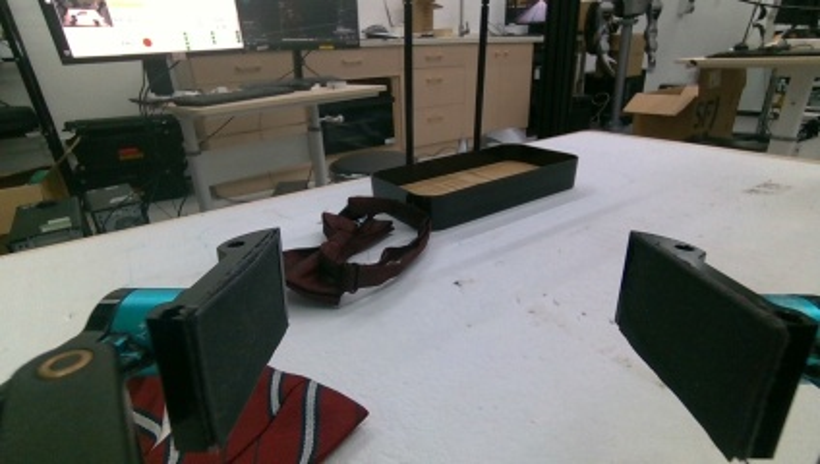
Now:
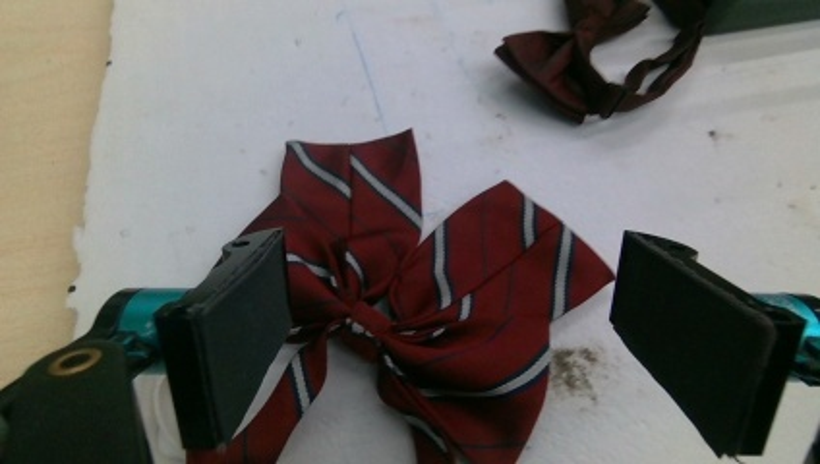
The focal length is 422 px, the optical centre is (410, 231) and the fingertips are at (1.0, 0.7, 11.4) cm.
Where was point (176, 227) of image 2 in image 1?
out of view
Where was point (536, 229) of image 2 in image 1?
[281, 393]
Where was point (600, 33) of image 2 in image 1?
[349, 242]
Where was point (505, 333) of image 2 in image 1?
out of view
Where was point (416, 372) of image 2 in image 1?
out of view
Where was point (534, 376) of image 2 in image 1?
out of view
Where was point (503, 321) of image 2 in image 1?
out of view
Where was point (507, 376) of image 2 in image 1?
out of view
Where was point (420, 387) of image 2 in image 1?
out of view
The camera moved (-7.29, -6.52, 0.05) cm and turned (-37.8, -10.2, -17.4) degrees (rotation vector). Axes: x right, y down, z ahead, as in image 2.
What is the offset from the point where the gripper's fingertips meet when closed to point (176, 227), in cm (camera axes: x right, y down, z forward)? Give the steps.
In image 1: out of view, so can't triangulate
Depth by eye ≈ 17.7 cm
Right of the camera = (x − centre x) × depth ÷ focal length = (176 − 410) × 17.7 ÷ 422 = -9.8 cm
Down from the camera = (y − centre y) × depth ÷ focal length = (227 − 231) × 17.7 ÷ 422 = -0.2 cm
From the fingertips = (right, down, depth) − fingertips = (-9.8, -0.2, 17.7) − (1.0, 0.7, 11.4) = (-10.8, -0.9, 6.3) cm
Would the fingertips close on that exact spot? no
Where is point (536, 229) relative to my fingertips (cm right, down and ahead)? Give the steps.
In image 1: (281, 393)
Lens distortion: small
Corrected for the turn = (281, 393) rotated by (37.8, 10.2, 17.4) degrees = (363, 73)
Disparity in x = 363 − 536 = -173 px
Pixels from centre = 363 − 410 = -47 px
Depth = (focal length × move right − pixels from centre × move ahead) ÷ disparity = (422 × (-7.29) − (-47) × 0.05) ÷ (-173) = (-3076.38 − (-2.35)) ÷ (-173) = -3074.03 ÷ (-173) = 17.8 cm
Right of the camera = (x − centre x) × depth ÷ focal length = (536 − 410) × 17.8 ÷ 422 = 5.3 cm
Down from the camera = (y − centre y) × depth ÷ focal length = (229 − 231) × 17.8 ÷ 422 = -0.1 cm
From the fingertips = (right, down, depth) − fingertips = (5.3, -0.1, 17.8) − (1.0, 0.7, 11.4) = (4.3, -0.8, 6.4) cm
Would the fingertips close on that exact spot? no
